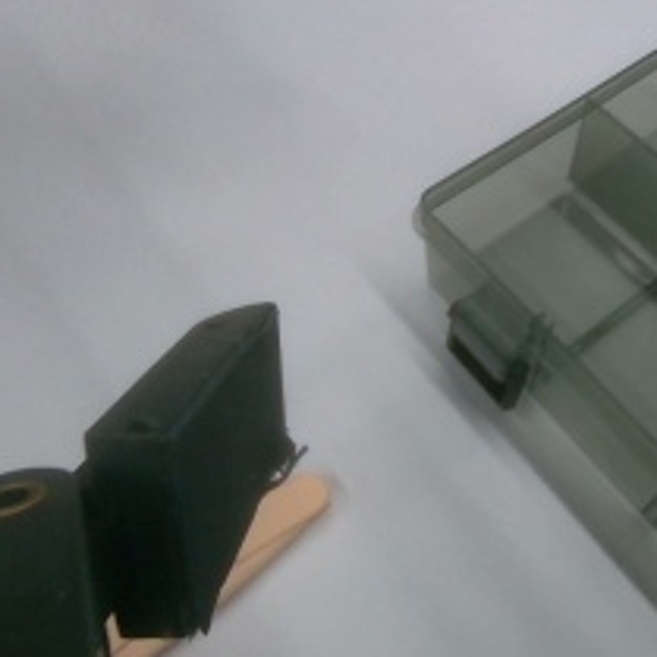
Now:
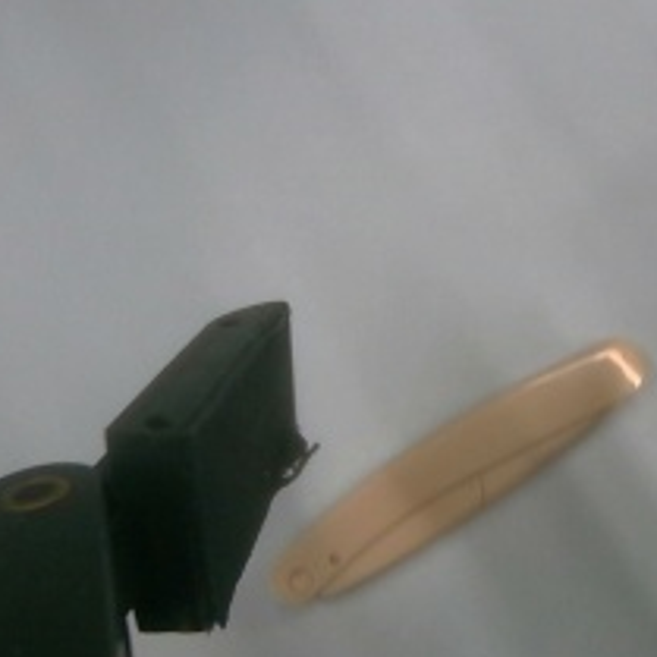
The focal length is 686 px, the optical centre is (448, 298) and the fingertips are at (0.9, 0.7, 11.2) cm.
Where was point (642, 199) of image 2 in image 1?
[338, 366]
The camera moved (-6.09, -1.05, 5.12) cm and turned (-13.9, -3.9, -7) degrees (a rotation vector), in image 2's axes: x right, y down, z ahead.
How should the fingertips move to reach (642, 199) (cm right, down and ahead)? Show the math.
In image 1: (338, 366)
Lens distortion: small
Without the rotation = (338, 366) rotated by (13.9, 3.9, 7) degrees = (388, 188)
Disparity in x = 388 - 642 = -254 px
Pixels from centre = 388 - 448 = -60 px
Depth = (focal length * move right - pixels from centre * move ahead) / disparity = (686 * (-6.09) - (-60) * 5.12) / (-254) = (-4177.74 - (-307.2)) / (-254) = -3870.54 / (-254) = 15.2 cm
Right of the camera = (x - centre x) * depth / focal length = (642 - 448) * 15.2 / 686 = 4.3 cm
Down from the camera = (y - centre y) * depth / focal length = (199 - 298) * 15.2 / 686 = -2.2 cm
From the fingertips = (right, down, depth) - fingertips = (4.3, -2.2, 15.2) - (0.9, 0.7, 11.2) = (3.4, -2.9, 4.0) cm
Between the fingers? no
